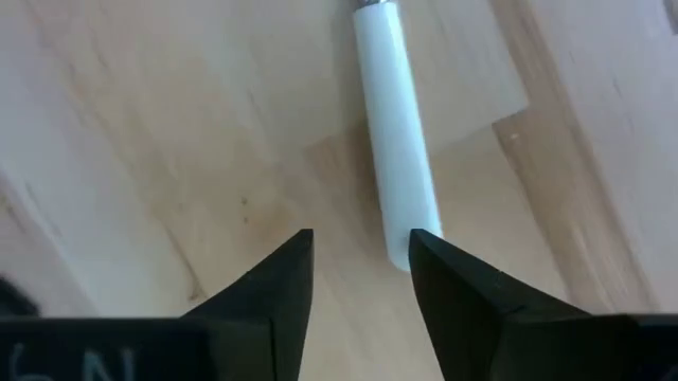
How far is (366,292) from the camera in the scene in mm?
128

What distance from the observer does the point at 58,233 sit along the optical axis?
0.437ft

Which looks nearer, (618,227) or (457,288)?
(457,288)

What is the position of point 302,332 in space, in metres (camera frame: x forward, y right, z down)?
(0.087, -0.009, 0.036)

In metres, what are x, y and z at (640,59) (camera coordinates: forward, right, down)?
(0.104, 0.092, -0.040)

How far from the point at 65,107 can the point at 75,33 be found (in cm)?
2.6

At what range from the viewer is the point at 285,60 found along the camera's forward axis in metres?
0.113

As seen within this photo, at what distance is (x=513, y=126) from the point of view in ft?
0.367

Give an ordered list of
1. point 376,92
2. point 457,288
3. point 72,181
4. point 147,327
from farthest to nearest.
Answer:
point 72,181 → point 376,92 → point 457,288 → point 147,327

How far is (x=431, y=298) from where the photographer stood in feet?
0.297

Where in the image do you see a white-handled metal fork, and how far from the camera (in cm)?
(394, 138), 10.5 cm

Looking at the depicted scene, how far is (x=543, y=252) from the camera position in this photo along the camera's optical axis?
4.71 inches

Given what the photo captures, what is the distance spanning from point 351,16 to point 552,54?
6.4cm

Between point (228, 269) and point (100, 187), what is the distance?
0.185 feet

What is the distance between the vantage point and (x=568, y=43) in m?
0.105

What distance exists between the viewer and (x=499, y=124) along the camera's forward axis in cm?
11.2

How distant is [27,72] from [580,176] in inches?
7.60

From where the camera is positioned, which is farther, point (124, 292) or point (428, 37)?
point (124, 292)
